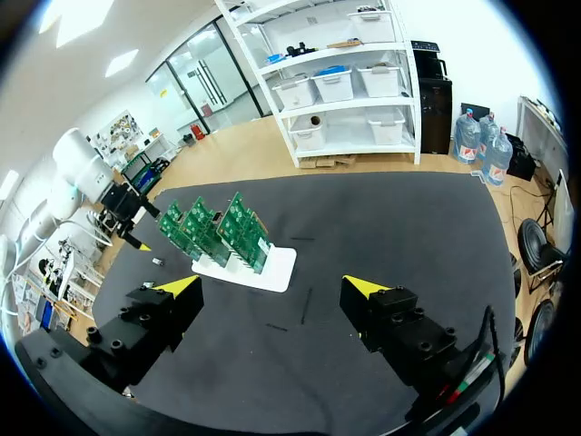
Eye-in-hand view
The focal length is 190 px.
Determine whether the spot at (183,103) is positioned farther from the camera than the spot at (379,173). yep
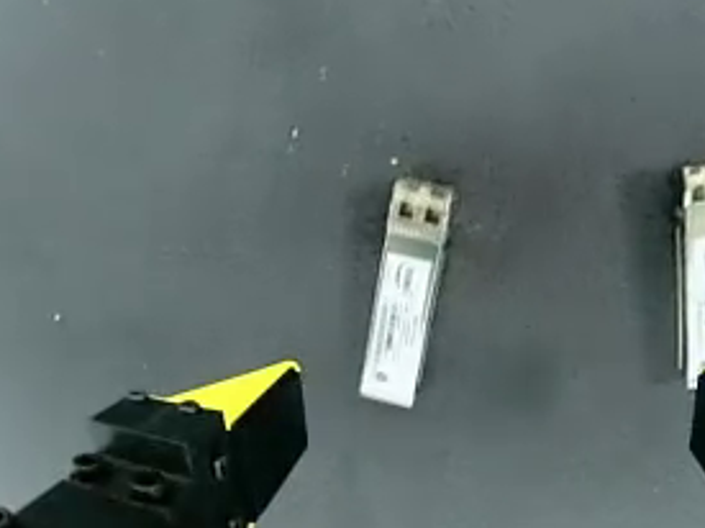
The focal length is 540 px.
Determine whether the spot at (447,90) is positioned farther from the camera than the spot at (303,470). nope
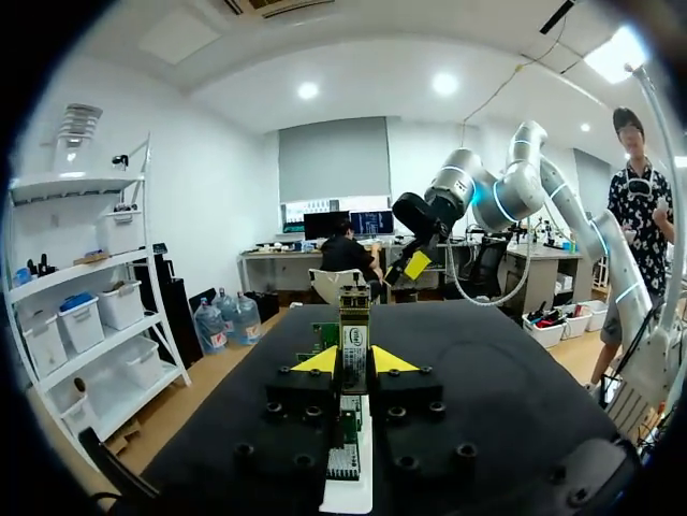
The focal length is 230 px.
Determine whether the spot at (365,161) is positioned farther from the camera than the spot at (479,274). yep
